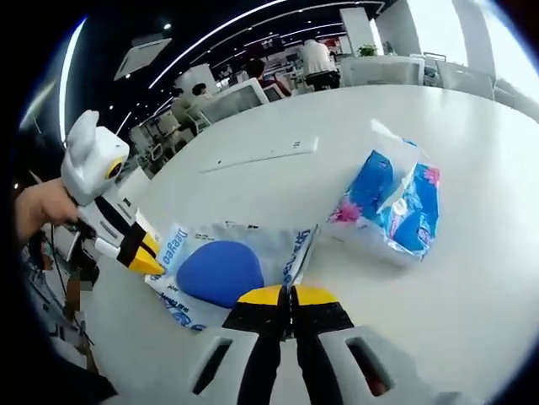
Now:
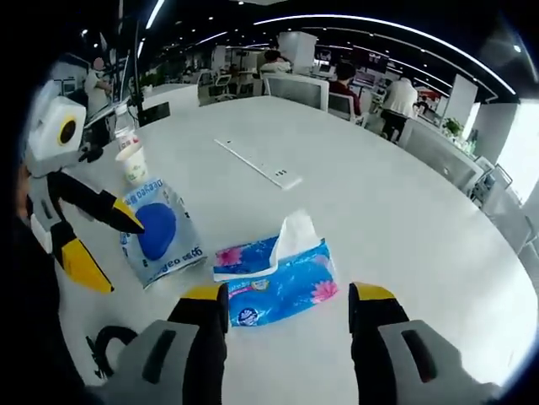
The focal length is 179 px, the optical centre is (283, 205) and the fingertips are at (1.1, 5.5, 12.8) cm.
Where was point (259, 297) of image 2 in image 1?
[411, 216]
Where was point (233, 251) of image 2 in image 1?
[343, 207]
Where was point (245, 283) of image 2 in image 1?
[390, 215]
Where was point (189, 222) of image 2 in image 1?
[262, 230]
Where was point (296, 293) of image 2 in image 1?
[424, 190]
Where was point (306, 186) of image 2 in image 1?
[326, 139]
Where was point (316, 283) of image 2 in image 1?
[424, 175]
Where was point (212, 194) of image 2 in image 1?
[254, 198]
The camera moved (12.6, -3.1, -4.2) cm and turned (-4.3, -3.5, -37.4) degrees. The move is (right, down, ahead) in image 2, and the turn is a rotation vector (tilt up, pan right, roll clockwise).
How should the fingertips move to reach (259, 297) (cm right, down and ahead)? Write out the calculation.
Same point in image 1: (411, 216)
Lens distortion: too large to triangulate
Depth ≈ 17.2 cm
Right of the camera ≈ -2.6 cm
Down from the camera ≈ 9.8 cm
Offset = (right, down, depth) − fingertips = (-2.6, 9.8, 17.2) − (1.1, 5.5, 12.8) = (-3.7, 4.3, 4.4) cm
Between the fingers? no
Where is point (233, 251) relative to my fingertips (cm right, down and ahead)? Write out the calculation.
Same point in image 1: (343, 207)
Lens distortion: small
Corrected for the turn = (343, 207) rotated by (4.3, 3.5, 37.4) degrees = (345, 234)
Parallax in x = 345 − 233 = 112 px
Pixels from centre = 345 − 283 = 62 px
Depth = (focal length × move right − pixels from centre × move ahead) ÷ parallax = (179 × 12.6 − 62 × (-4.2)) ÷ 112 = (2255.4 − (-260.4)) ÷ 112 = 2515.8 ÷ 112 = 22.5 cm
Right of the camera ≈ -6.7 cm
Down from the camera ≈ 6.0 cm
Offset = (right, down, depth) − fingertips = (-6.7, 6.0, 22.5) − (1.1, 5.5, 12.8) = (-7.8, 0.5, 9.7) cm
Between the fingers? no
